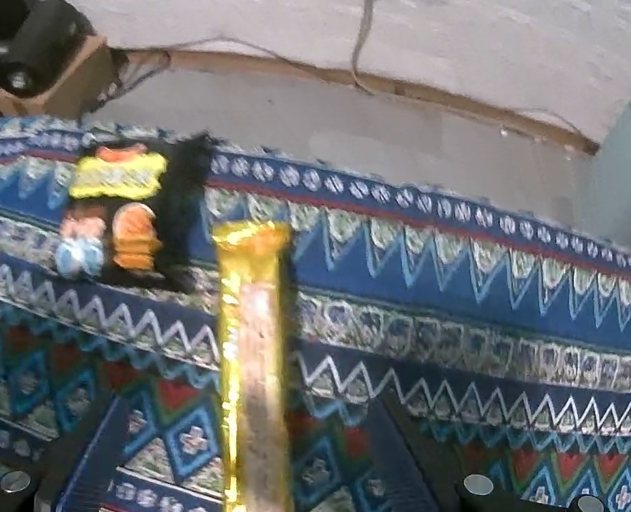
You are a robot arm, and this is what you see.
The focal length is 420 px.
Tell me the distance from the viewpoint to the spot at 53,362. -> 8 in
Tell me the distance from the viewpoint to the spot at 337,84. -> 32 in
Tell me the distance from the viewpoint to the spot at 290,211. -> 10 in
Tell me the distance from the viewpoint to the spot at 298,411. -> 9 in
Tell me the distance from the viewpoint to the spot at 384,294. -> 10 in
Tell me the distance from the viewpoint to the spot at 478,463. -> 8 in
